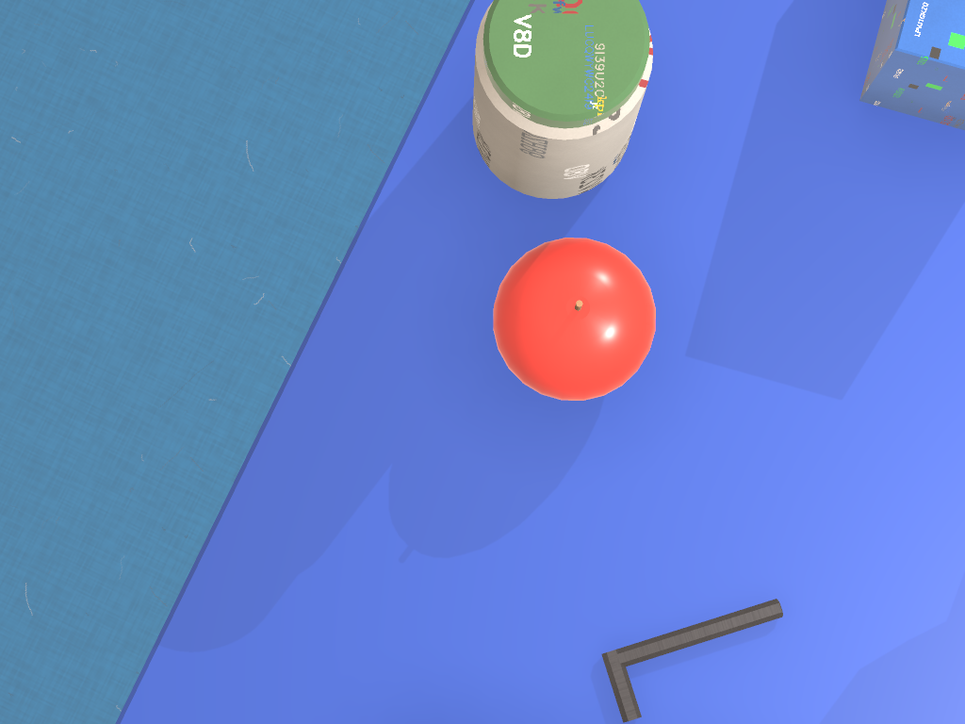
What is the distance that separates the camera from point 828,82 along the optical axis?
1.038 metres

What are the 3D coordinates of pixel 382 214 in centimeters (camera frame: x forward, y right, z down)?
(102.9, -4.1, -6.0)

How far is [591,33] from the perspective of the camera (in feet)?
2.956

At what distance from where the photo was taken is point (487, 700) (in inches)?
39.51

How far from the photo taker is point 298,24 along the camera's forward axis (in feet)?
6.078

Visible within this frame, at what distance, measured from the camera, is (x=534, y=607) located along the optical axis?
100.9 centimetres

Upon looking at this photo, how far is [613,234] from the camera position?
1029 millimetres

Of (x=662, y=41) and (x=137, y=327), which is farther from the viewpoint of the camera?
(x=137, y=327)

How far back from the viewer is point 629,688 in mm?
999

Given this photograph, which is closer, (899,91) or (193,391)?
(899,91)

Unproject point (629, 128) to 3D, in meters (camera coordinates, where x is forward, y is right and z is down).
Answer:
(0.964, 0.056, -0.088)

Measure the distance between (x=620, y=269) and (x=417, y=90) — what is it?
89.2cm

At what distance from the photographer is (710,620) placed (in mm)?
1005

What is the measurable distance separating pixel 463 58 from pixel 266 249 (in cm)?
80.8

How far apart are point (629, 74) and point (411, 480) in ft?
0.671

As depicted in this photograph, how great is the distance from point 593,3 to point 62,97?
3.293 ft

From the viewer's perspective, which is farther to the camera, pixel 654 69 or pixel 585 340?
pixel 654 69
